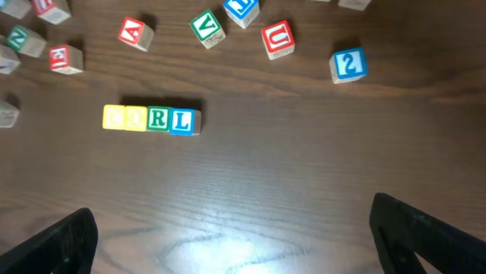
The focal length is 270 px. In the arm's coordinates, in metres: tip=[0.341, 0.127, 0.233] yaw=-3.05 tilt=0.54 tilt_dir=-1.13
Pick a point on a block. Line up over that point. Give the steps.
Block: at (348, 64)
Where the gripper would land: (263, 168)
Offset right in the image: about 0.091 m
Offset up in the image: about 0.113 m
Image right, in the arm's axes = (cos(yaw), sin(yaw)) = (cos(-3.05), sin(-3.05)) = (-0.996, -0.091)
Image up, in the arm's axes = (-sin(yaw), cos(yaw)) = (0.091, -0.996)
Move = offset right * image right + offset up * image up = 0.091 * (-0.996, -0.091) + 0.113 * (0.091, -0.996) = (-0.080, -0.121) m
Goal = tip + move = (0.341, 0.127) + (-0.080, -0.121) = (0.261, 0.006) m
Length of the move = sqrt((-0.080)^2 + (-0.121)^2) = 0.145 m
Already lined up (within 0.02 m)? 0.145 >= 0.02, so no
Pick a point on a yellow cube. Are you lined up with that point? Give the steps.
Yellow cube: at (136, 112)
Where the gripper would land: (263, 168)
Offset right in the image: about -0.155 m
Offset up in the image: about 0.066 m
Image right, in the arm's axes = (cos(yaw), sin(yaw)) = (cos(-3.05), sin(-3.05)) = (-0.996, -0.091)
Image up, in the arm's axes = (-sin(yaw), cos(yaw)) = (0.091, -0.996)
Move = offset right * image right + offset up * image up = -0.155 * (-0.996, -0.091) + 0.066 * (0.091, -0.996) = (0.160, -0.052) m
Goal = tip + move = (0.341, 0.127) + (0.160, -0.052) = (0.501, 0.075) m
Length of the move = sqrt(0.160^2 + (-0.052)^2) = 0.168 m
Lined up (within 0.02 m)? 0.168 >= 0.02, so no
